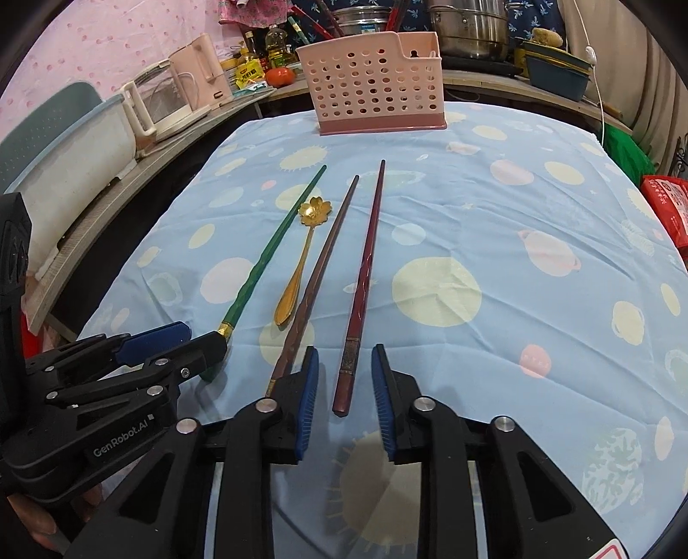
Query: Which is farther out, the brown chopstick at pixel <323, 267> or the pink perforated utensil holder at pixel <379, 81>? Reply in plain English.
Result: That would be the pink perforated utensil holder.
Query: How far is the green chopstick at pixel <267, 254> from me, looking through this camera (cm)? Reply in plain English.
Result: It's about 19.6 cm away.
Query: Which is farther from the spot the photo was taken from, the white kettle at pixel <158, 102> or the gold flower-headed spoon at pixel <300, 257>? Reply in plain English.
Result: The white kettle.
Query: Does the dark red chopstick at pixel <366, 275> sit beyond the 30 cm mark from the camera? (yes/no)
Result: no
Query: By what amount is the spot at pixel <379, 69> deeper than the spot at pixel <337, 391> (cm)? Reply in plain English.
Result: Just about 12.3 cm.
